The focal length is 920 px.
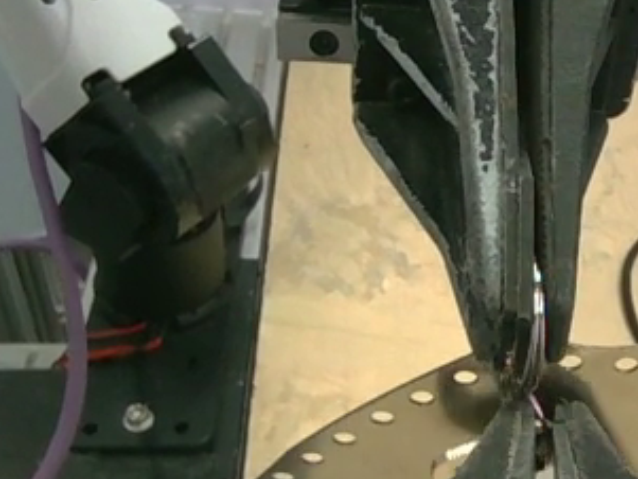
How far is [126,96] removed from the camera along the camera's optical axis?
0.413 m

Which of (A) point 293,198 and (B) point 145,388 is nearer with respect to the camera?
(B) point 145,388

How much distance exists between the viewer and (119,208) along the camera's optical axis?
43.1 centimetres

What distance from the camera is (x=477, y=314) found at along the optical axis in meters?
0.136

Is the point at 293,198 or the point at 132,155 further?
the point at 293,198

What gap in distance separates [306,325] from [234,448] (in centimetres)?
8.7

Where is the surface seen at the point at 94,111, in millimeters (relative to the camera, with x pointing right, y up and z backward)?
(-89, 53, -413)

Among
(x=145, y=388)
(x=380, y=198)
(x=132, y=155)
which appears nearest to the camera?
(x=132, y=155)

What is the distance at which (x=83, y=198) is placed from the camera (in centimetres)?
44.2

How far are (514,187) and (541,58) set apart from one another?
0.021m

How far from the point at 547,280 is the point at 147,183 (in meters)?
0.305

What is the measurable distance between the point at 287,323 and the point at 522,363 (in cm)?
39.6

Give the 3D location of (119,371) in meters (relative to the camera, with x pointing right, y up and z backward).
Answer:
(-0.093, -0.065, -0.491)

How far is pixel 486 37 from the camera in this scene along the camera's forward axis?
5.46 inches

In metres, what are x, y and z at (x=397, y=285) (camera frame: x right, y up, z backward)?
(0.047, -0.027, -0.547)

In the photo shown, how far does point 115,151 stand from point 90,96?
0.024m

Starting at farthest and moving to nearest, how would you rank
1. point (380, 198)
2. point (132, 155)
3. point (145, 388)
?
point (380, 198), point (145, 388), point (132, 155)

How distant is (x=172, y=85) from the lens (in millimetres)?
431

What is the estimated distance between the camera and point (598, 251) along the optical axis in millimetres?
564

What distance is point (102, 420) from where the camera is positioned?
47.1 centimetres

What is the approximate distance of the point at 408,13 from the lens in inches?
6.93

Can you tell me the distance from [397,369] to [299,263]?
96 mm
